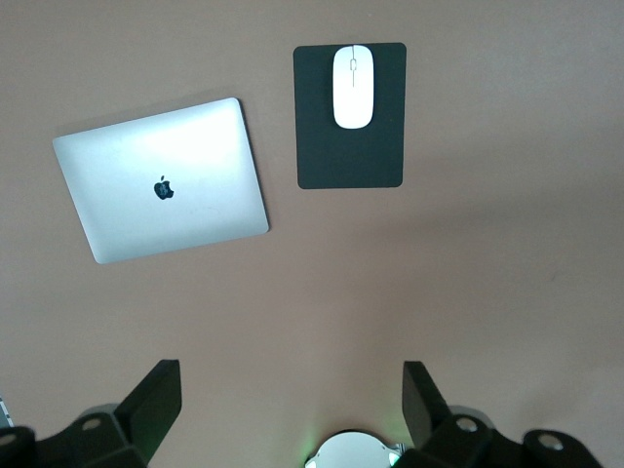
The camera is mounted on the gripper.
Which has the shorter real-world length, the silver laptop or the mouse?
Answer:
mouse
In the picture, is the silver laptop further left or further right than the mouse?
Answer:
left
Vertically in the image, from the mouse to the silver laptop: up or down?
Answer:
down
